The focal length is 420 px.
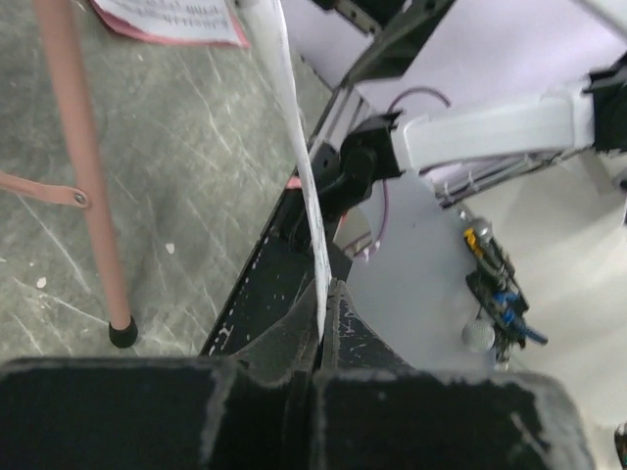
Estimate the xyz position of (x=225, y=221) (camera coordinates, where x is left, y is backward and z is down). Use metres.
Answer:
(0.092, -0.460, -0.014)

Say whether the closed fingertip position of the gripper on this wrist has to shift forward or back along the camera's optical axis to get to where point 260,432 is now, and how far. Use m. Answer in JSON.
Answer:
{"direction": "back", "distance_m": 0.102}

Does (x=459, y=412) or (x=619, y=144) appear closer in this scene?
(x=459, y=412)

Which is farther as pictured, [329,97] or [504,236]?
[504,236]

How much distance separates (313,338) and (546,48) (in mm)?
704

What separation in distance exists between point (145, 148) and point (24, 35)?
132mm

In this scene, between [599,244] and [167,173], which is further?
[599,244]

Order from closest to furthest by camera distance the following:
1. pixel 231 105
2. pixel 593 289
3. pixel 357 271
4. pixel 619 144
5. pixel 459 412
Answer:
pixel 459 412
pixel 619 144
pixel 231 105
pixel 357 271
pixel 593 289

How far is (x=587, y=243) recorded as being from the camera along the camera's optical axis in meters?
1.063

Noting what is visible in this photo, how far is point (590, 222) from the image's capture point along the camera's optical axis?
3.335 ft

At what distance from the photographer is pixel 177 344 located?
37.5 centimetres

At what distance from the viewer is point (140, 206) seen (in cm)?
40.2

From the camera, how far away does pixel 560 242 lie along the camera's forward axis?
3.553ft

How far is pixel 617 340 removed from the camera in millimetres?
1300

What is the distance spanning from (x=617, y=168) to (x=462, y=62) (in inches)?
13.59

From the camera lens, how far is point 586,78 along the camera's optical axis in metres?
0.375

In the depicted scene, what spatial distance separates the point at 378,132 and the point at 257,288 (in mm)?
213

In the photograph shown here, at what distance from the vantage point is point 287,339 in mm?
90

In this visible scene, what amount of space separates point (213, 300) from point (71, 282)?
121 mm

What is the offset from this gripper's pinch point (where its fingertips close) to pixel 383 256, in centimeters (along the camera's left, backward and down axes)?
(-10.0, -48.1, 1.3)

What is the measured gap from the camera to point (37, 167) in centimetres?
35.5

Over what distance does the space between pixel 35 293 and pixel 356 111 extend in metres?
0.569

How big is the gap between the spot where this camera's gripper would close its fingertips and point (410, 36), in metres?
0.228

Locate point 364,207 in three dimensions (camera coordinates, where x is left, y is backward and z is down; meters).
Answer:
(-0.080, -0.648, -0.043)

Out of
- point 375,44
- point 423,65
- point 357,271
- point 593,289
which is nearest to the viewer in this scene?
point 375,44

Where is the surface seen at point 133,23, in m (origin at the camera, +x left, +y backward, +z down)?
(0.194, -0.473, -0.230)

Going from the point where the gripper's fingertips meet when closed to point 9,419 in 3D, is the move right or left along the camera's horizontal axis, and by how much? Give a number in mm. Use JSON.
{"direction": "left", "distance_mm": 29}
